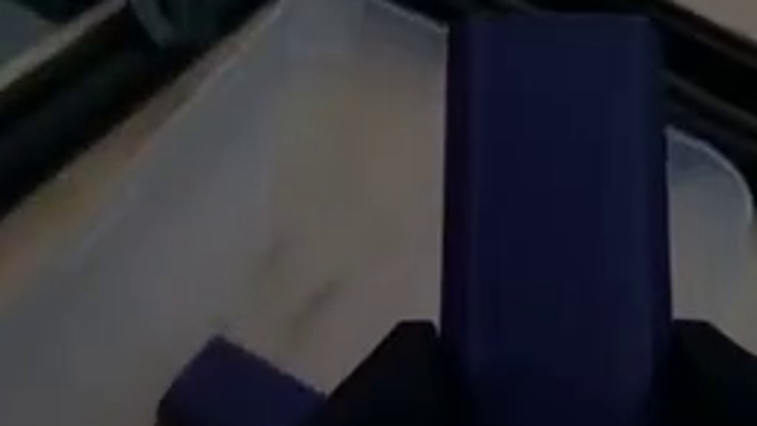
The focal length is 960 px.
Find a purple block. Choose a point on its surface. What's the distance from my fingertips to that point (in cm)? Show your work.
Where the fingertips would meet: pixel (556, 374), depth ≈ 11.0 cm
Purple block: pixel (548, 258), depth ≈ 9.3 cm
Forward = object depth - fingertip depth = 9.3 - 11.0 = -1.7 cm
Right of the fingertips ≈ -0.2 cm
Down from the fingertips ≈ -1.4 cm
Straight-line distance = √(forward² + right² + down²) = √((-1.7)² + (-0.2)² + (-1.4)²) = 2.2 cm
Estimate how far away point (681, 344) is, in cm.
9.8
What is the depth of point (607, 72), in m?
0.098
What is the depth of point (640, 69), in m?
0.099
